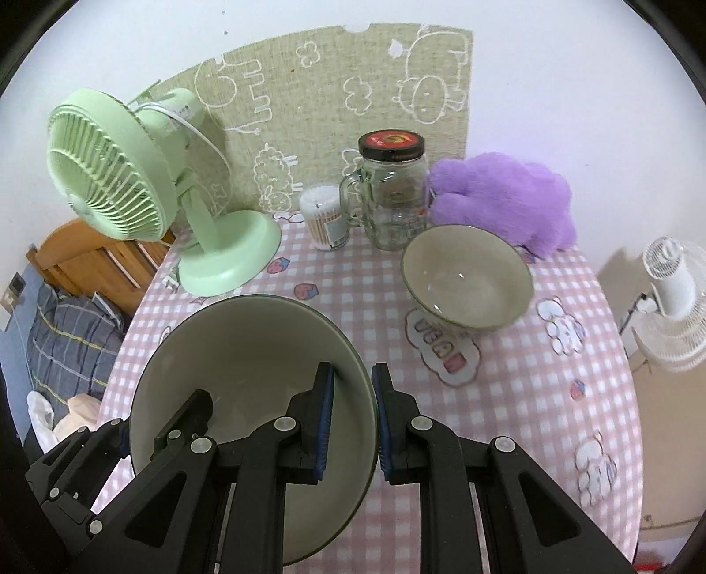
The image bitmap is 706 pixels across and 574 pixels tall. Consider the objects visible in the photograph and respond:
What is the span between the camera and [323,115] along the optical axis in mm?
296

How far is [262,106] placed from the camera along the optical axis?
28.3cm

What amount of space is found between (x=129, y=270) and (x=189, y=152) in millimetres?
423

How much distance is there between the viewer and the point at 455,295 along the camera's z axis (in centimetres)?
25.9

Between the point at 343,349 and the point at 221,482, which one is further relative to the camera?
the point at 343,349

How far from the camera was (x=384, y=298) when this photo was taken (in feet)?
0.987

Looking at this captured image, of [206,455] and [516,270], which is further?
[516,270]

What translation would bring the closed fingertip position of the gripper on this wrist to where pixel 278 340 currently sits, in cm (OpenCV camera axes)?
(-4.0, -1.6, 1.2)

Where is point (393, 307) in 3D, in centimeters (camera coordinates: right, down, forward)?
(4.7, 0.5, 29.3)

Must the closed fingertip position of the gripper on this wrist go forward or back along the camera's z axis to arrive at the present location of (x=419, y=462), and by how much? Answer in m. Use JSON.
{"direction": "back", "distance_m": 0.065}

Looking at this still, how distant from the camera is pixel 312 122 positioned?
0.305 metres

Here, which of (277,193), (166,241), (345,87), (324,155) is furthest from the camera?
(166,241)

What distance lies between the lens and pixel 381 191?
27.6 cm

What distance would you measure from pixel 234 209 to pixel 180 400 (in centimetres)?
38.7

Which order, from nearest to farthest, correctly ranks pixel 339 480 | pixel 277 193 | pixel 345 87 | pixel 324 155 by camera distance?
pixel 339 480 < pixel 345 87 < pixel 324 155 < pixel 277 193

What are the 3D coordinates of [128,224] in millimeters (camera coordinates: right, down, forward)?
(-214, -75, 188)

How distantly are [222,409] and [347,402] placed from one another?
0.279 feet

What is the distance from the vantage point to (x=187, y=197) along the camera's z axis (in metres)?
0.273

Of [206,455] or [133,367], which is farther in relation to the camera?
[133,367]

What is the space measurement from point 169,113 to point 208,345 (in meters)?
0.261

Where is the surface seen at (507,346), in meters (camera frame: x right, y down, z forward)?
(0.163, 0.045, 0.247)

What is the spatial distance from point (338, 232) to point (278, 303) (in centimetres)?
22.6

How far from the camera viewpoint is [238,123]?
30.1 cm

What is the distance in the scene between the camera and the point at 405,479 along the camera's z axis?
2.52 inches

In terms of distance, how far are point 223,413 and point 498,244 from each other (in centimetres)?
27.9

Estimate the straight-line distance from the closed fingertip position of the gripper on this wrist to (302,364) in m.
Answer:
0.029

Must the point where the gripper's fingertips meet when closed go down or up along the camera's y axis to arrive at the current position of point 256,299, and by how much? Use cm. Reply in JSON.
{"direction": "up", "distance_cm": 3.8}
